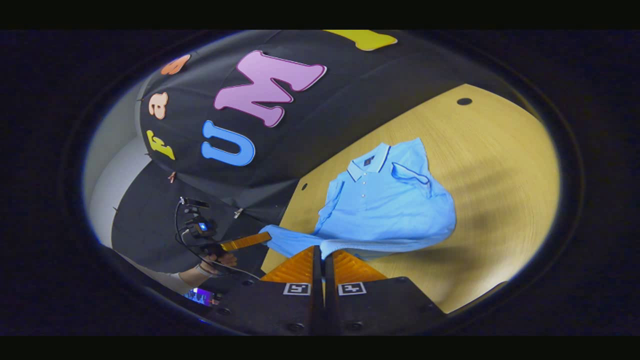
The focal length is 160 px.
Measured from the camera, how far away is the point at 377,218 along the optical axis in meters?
0.327

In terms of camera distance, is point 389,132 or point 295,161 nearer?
point 389,132

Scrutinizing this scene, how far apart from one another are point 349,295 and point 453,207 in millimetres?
245

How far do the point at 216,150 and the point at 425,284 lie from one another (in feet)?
2.959

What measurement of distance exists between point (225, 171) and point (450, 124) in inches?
38.61

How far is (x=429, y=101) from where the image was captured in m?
0.395

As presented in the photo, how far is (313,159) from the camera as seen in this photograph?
795mm

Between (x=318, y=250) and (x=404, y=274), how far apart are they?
0.607 ft

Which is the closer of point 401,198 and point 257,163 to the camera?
point 401,198

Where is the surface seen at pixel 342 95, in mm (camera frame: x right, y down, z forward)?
(74, -343, 461)

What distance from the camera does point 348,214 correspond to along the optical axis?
419 mm

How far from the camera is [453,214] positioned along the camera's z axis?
188 millimetres

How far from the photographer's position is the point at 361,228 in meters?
0.348

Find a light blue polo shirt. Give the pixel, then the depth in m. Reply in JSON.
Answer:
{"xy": [385, 205], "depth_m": 0.331}

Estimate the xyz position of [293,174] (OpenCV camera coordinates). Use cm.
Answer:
(-16.1, -6.2, 92.0)

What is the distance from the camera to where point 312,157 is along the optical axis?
0.780 metres

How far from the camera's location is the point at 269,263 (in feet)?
2.097

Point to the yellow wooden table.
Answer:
(500, 165)

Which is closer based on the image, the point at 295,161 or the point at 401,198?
the point at 401,198
